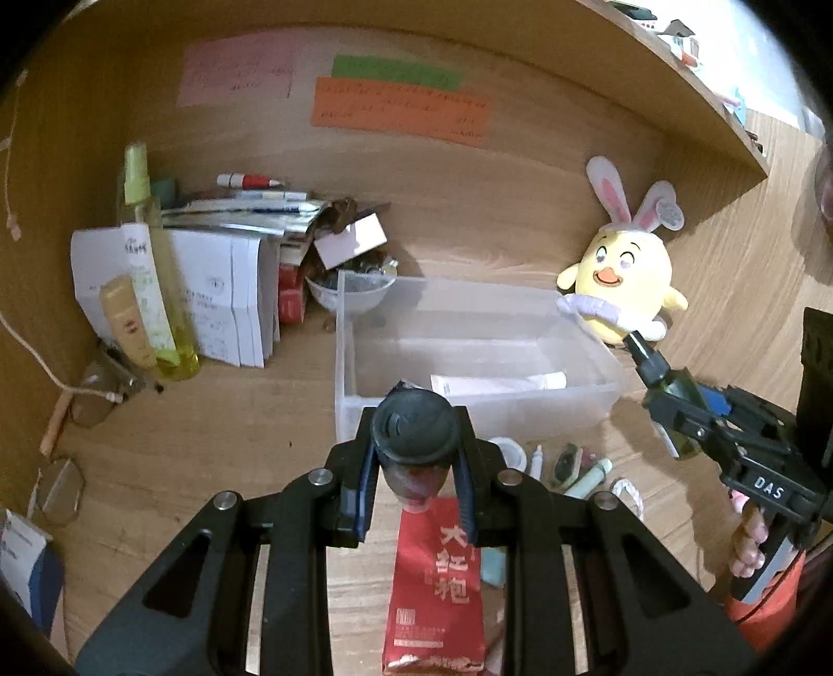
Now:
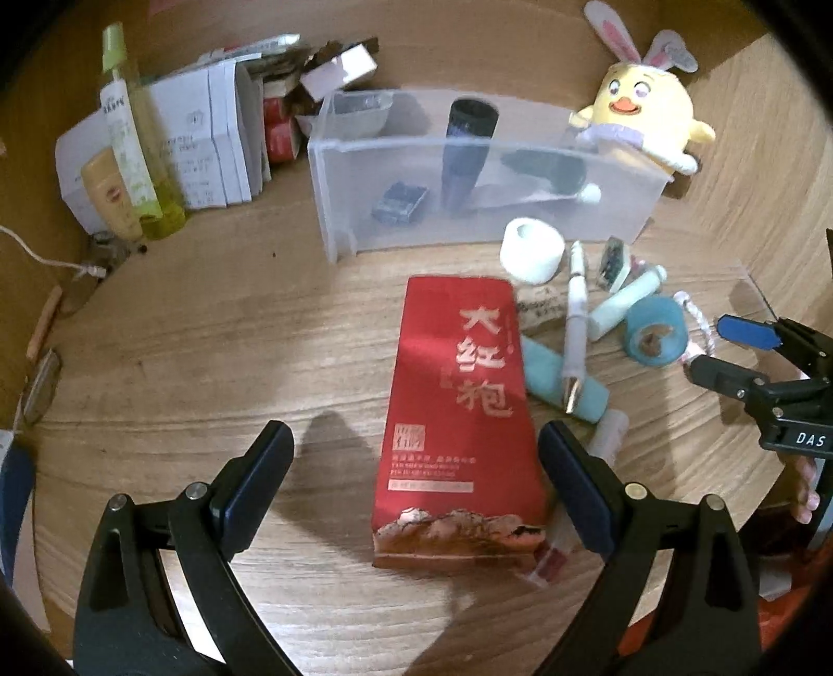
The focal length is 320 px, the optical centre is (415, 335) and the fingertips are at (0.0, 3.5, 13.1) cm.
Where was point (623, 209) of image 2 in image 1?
[586, 401]
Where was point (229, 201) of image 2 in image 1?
[243, 363]
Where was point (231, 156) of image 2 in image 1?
[249, 328]
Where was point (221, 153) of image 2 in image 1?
[239, 323]
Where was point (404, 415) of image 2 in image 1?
[402, 602]
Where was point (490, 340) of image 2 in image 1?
[459, 551]
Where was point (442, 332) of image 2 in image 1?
[427, 544]
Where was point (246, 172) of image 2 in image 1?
[261, 343]
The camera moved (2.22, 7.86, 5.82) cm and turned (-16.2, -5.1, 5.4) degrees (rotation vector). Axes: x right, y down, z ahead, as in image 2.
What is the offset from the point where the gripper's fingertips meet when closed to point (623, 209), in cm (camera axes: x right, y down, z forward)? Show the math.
Same point in image 1: (586, 401)
Lens distortion: too large to triangulate
Depth by eye ≈ 19.1 cm
Right of the camera ≈ 15.8 cm
Down from the camera ≈ -9.5 cm
From the fingertips = (right, down, depth) − fingertips = (15.8, -9.5, 19.1) − (0.0, 3.5, 13.1) = (15.8, -13.0, 6.0) cm
Between the fingers? no
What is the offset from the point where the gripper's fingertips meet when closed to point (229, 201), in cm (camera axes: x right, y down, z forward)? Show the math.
Same point in image 1: (243, 363)
Lens distortion: too large to triangulate
Depth by eye ≈ 23.0 cm
Right of the camera ≈ -16.4 cm
Down from the camera ≈ -11.8 cm
From the fingertips = (right, down, depth) − fingertips = (-16.4, -11.8, 23.0) − (0.0, 3.5, 13.1) = (-16.4, -15.3, 9.9) cm
Between the fingers? no
